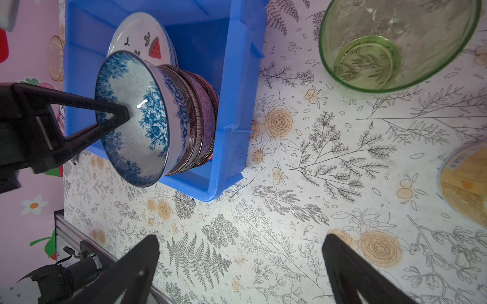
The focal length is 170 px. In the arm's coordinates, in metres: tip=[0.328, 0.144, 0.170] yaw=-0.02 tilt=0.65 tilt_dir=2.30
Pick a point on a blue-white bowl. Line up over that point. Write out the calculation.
Blue-white bowl: at (144, 147)
Going straight down, the gripper lands at: (291, 185)
Error right in the image: about -0.150 m
Error up in the image: about 0.051 m
Image right, in the arm's axes = (cos(yaw), sin(yaw)) = (cos(-0.02), sin(-0.02)) = (1.000, -0.020)
Image up, in the arm's axes = (-sin(yaw), cos(yaw)) = (0.020, 1.000)
Move = error right * image right + error up * image up = -0.150 * (1.000, -0.020) + 0.051 * (0.020, 1.000) = (-0.149, 0.054) m
Goal = tip + move = (0.328, 0.144) + (-0.149, 0.054) = (0.179, 0.198) m
Length of the move = sqrt((-0.149)^2 + 0.054^2) = 0.158 m
Lined up already (within 0.02 m)? 0.158 >= 0.02, so no
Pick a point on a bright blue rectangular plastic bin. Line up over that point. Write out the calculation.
Bright blue rectangular plastic bin: at (215, 30)
Going straight down, the gripper lands at: (291, 185)
Error right in the image: about -0.115 m
Error up in the image: about 0.227 m
Image right, in the arm's axes = (cos(yaw), sin(yaw)) = (cos(-0.02), sin(-0.02)) = (1.000, -0.020)
Image up, in the arm's axes = (-sin(yaw), cos(yaw)) = (0.020, 1.000)
Move = error right * image right + error up * image up = -0.115 * (1.000, -0.020) + 0.227 * (0.020, 1.000) = (-0.110, 0.229) m
Goal = tip + move = (0.328, 0.144) + (-0.110, 0.229) = (0.218, 0.373) m
Length of the move = sqrt((-0.110)^2 + 0.229^2) = 0.254 m
Lined up already (within 0.02 m)? 0.254 >= 0.02, so no
